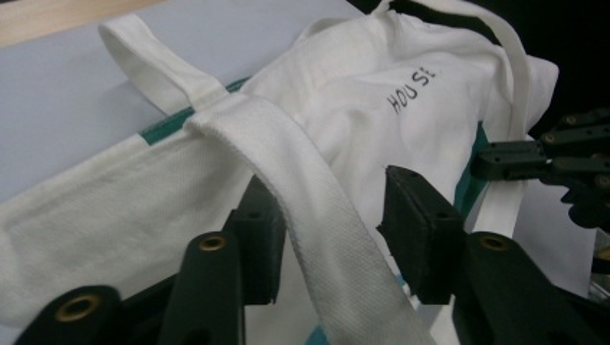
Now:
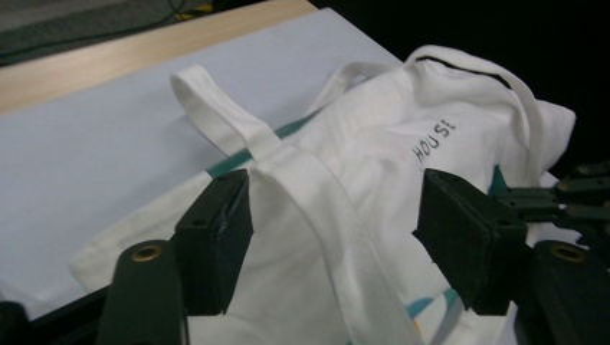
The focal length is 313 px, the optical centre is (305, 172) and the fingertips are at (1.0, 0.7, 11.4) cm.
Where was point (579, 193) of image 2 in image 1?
[566, 145]
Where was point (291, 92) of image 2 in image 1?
[253, 53]
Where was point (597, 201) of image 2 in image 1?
[585, 150]
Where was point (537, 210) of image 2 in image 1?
[523, 165]
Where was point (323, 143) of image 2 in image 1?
[283, 95]
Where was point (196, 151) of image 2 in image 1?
[142, 120]
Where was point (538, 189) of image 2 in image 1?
[524, 142]
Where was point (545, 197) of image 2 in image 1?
[532, 151]
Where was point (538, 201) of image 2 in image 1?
[524, 156]
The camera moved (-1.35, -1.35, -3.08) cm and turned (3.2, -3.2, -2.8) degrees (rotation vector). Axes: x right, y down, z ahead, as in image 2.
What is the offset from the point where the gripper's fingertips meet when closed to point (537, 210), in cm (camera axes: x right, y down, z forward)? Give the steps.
Same point in image 1: (523, 165)
Lens distortion: small
Without the rotation = (523, 165) rotated by (-3.2, 3.2, 2.8) degrees = (550, 194)
Disparity in y = 194 - 210 = -16 px
Pixels from centre = 194 - 172 = 22 px
Depth = (focal length * move down - pixels from centre * move ahead) / disparity = (313 * (-1.35) - 22 * (-3.08)) / (-16) = (-422.55 - (-67.76)) / (-16) = -354.79 / (-16) = 22.2 cm
Right of the camera = (x - centre x) * depth / focal length = (537 - 305) * 22.2 / 313 = 16.5 cm
Down from the camera = (y - centre y) * depth / focal length = (210 - 172) * 22.2 / 313 = 2.7 cm
From the fingertips = (right, down, depth) - fingertips = (16.5, 2.7, 22.2) - (1.0, 0.7, 11.4) = (15.5, 2.0, 10.8) cm
Between the fingers? no
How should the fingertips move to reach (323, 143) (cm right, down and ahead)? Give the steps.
Same point in image 1: (283, 95)
Lens distortion: small
Without the rotation = (283, 95) rotated by (-3.2, 3.2, 2.8) degrees = (304, 113)
Disparity in y = 113 - 143 = -30 px
Pixels from centre = 113 - 172 = -59 px
Depth = (focal length * move down - pixels from centre * move ahead) / disparity = (313 * (-1.35) - (-59) * (-3.08)) / (-30) = (-422.55 - 181.72) / (-30) = -604.27 / (-30) = 20.1 cm
Right of the camera = (x - centre x) * depth / focal length = (323 - 305) * 20.1 / 313 = 1.2 cm
Down from the camera = (y - centre y) * depth / focal length = (143 - 172) * 20.1 / 313 = -1.9 cm
From the fingertips = (right, down, depth) - fingertips = (1.2, -1.9, 20.1) - (1.0, 0.7, 11.4) = (0.2, -2.6, 8.7) cm
Between the fingers? no
